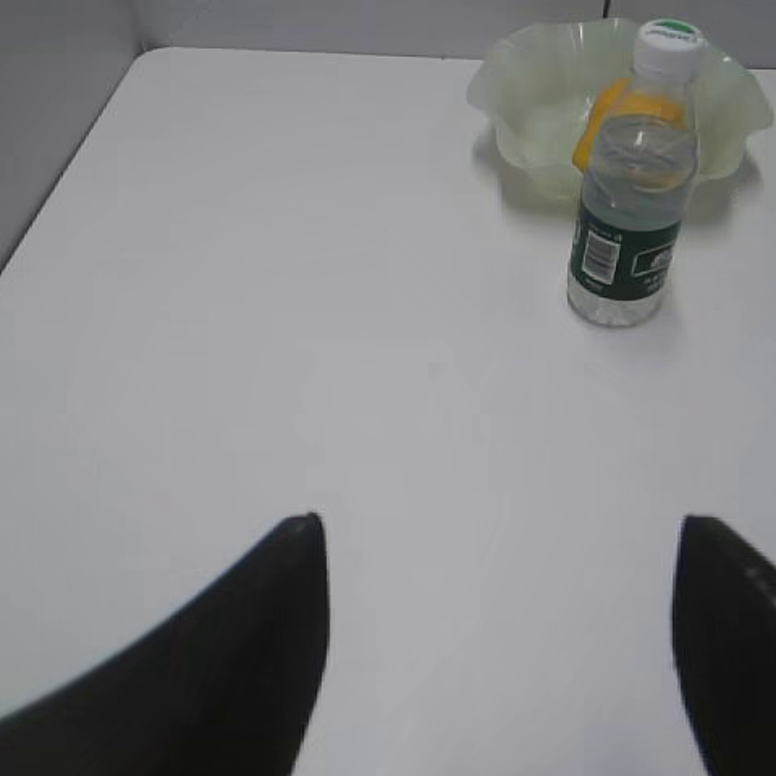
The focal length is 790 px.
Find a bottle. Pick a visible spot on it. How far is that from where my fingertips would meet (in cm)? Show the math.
Where the fingertips would meet: pixel (498, 595), depth: about 12.0 cm
Bottle: pixel (644, 162), depth: about 40.2 cm
Forward = object depth - fingertip depth = 40.2 - 12.0 = 28.2 cm
Right of the fingertips: about 8.0 cm
Down from the fingertips: about -13.5 cm
Straight-line distance = sqrt(forward^2 + right^2 + down^2) = sqrt(28.2^2 + 8.0^2 + (-13.5)^2) = 32.3 cm
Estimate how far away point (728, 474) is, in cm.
41.2
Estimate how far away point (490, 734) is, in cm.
32.5
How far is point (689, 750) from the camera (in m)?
0.324
